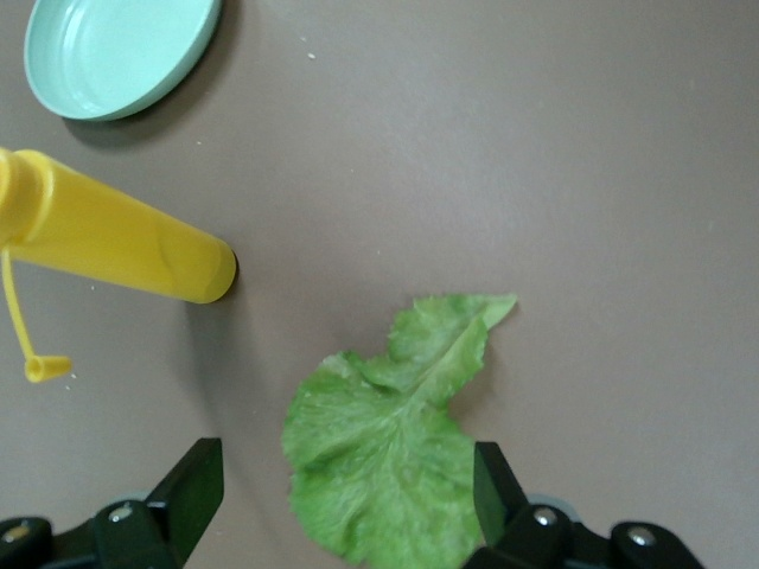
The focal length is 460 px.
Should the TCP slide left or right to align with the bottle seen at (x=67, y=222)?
The answer is left.
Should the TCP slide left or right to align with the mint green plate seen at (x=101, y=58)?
The answer is left.
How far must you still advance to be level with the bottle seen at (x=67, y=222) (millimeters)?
Around 41 millimeters forward.
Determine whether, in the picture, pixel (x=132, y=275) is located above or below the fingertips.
Pixel (x=132, y=275) appears above the fingertips in the picture.
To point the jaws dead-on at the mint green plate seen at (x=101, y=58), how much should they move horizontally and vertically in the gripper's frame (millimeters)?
It's 234 millimeters left and 232 millimeters up.
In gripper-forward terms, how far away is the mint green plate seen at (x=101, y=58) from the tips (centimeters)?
Approximately 26.8 centimeters.
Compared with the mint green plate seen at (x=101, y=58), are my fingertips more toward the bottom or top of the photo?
The fingertips are closer to the bottom edge than the mint green plate seen at (x=101, y=58).
